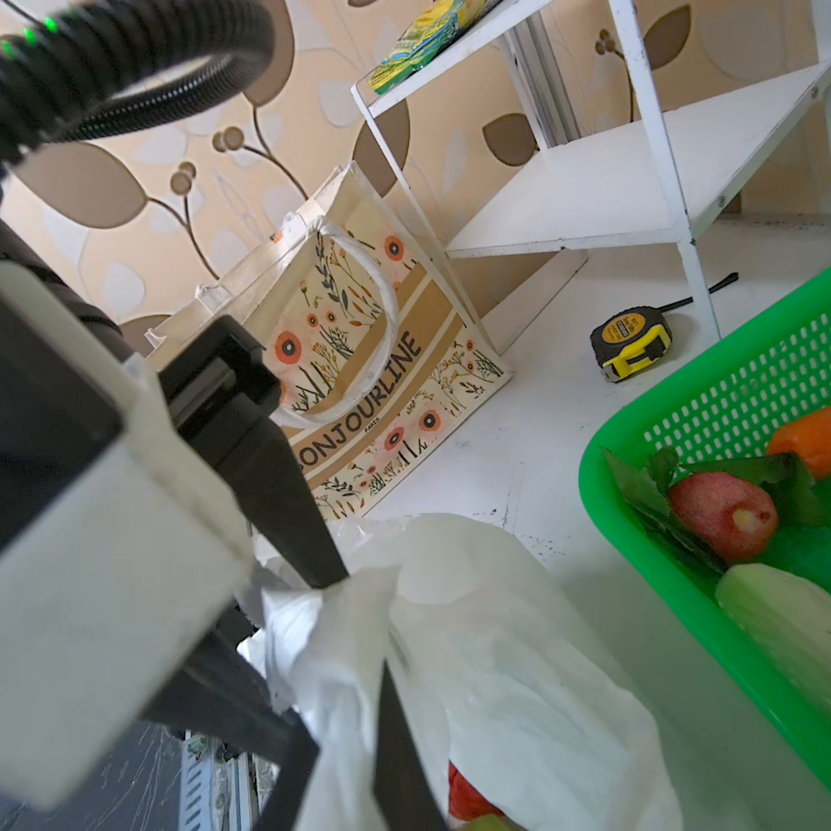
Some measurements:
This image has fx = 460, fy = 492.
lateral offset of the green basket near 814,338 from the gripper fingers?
Right: 0.317 m

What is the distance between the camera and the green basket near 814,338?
Around 0.314 m

